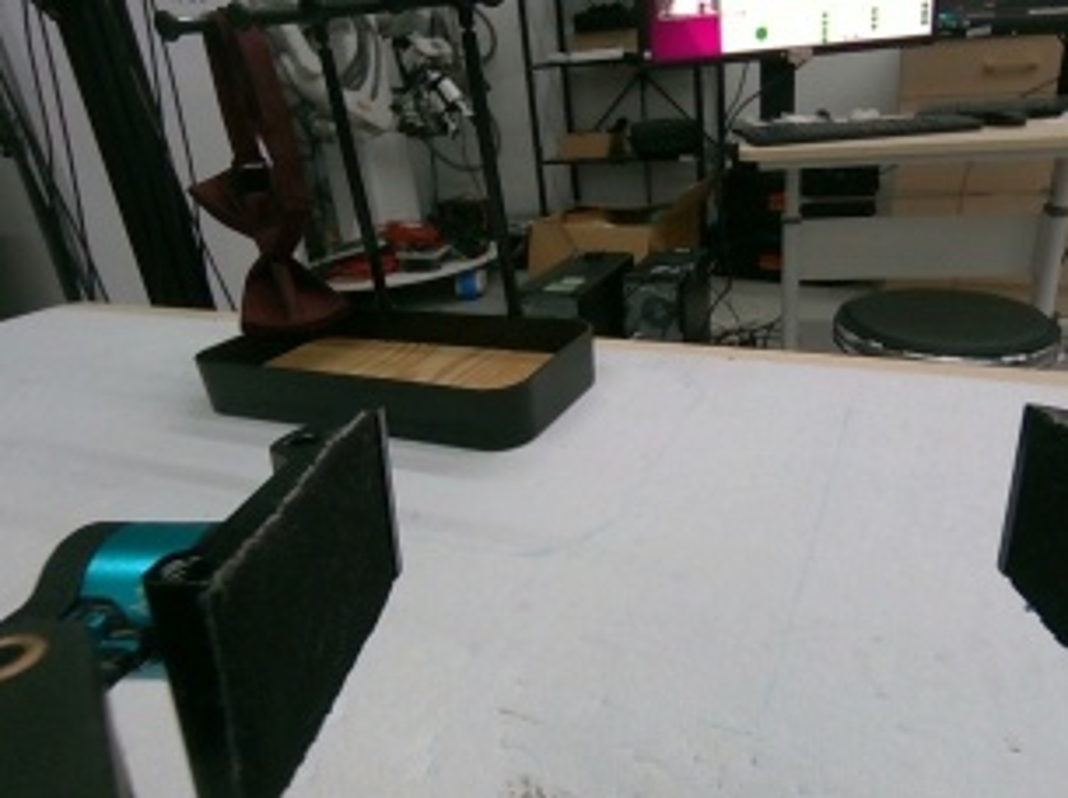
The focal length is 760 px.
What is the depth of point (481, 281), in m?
2.88
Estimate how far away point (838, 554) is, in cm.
25.1
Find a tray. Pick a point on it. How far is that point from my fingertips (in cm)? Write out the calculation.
Where the fingertips would meet: at (678, 463), depth ≈ 11.2 cm
Tray: at (404, 404), depth ≈ 34.5 cm
Ahead = object depth − fingertip depth = 34.5 − 11.2 = 23.3 cm
Right of the fingertips ≈ -10.6 cm
Down from the fingertips ≈ -1.3 cm
Straight-line distance = √(ahead² + right² + down²) = √(23.3² + (-10.6)² + (-1.3)²) = 25.6 cm
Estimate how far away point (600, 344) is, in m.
0.46
